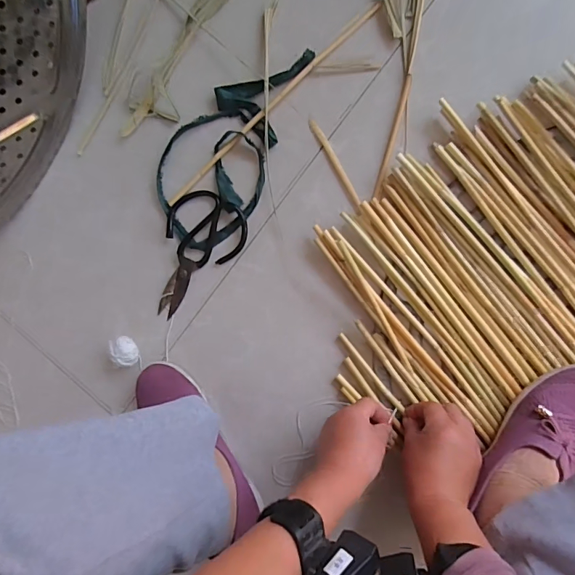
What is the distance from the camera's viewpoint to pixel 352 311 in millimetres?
521

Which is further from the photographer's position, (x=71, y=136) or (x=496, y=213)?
(x=71, y=136)

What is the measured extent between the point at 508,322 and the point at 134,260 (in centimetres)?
47.8

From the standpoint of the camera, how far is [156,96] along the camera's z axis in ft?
1.789

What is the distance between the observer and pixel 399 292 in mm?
515

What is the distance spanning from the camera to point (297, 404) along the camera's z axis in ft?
1.757

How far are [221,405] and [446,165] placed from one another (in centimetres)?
41.0

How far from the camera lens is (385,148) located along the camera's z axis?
51.3 centimetres

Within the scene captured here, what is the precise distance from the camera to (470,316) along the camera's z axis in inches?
19.70

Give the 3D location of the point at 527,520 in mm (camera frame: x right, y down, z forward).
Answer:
(212, 205, 373)

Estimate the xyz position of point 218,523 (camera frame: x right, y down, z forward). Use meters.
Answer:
(-0.072, 0.243, 0.437)

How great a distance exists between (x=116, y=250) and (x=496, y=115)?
50.2 cm

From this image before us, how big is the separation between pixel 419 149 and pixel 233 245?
10.13 inches

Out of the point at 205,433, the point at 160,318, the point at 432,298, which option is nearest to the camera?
the point at 205,433

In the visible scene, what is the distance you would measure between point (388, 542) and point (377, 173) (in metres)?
0.448

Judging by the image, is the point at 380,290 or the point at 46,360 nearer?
the point at 380,290

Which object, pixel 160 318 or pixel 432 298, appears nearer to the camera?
pixel 432 298

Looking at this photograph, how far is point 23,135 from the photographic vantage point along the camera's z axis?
0.532 metres

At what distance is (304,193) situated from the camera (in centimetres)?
53.4

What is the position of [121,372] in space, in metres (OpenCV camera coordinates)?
(-0.226, 0.115, 0.576)

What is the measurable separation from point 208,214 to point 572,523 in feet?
1.604

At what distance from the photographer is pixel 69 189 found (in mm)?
577

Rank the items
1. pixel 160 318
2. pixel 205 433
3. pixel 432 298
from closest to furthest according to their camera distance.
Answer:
1. pixel 205 433
2. pixel 432 298
3. pixel 160 318
